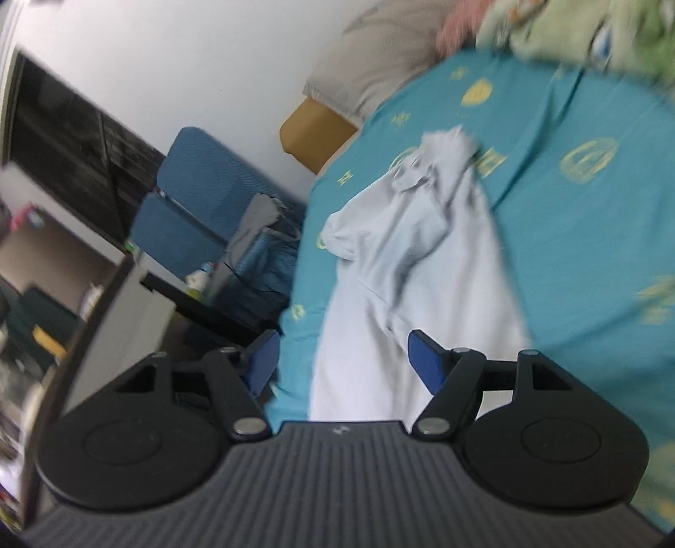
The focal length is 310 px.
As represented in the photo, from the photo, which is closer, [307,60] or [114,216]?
[307,60]

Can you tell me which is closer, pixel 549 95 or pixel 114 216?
pixel 549 95

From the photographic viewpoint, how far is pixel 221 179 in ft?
4.03

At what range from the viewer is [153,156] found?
1.22 meters

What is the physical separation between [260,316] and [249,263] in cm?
25.2

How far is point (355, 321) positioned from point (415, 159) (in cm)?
27.3

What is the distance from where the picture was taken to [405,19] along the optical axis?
67.9 cm

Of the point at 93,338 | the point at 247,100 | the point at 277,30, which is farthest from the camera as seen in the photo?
the point at 247,100

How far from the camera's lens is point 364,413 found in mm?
273

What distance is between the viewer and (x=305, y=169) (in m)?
1.24

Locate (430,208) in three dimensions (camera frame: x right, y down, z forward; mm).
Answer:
(101, -61, 350)

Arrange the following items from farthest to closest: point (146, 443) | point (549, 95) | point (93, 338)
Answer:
point (93, 338), point (549, 95), point (146, 443)

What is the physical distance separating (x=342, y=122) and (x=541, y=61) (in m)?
0.67

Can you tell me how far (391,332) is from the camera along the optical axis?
314 mm

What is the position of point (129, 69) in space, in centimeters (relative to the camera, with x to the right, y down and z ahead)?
(-89.5, -80.8, 90.2)

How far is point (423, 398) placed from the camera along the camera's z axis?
0.768ft

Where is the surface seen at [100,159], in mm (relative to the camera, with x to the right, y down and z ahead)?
(-1328, -557, 1270)

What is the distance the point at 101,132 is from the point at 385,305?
1.68 metres

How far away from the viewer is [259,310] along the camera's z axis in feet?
3.74

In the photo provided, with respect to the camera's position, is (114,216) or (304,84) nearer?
(304,84)

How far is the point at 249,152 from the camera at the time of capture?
47.36 inches

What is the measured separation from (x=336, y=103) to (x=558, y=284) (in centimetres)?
85.9

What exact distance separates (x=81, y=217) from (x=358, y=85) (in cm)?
193.3
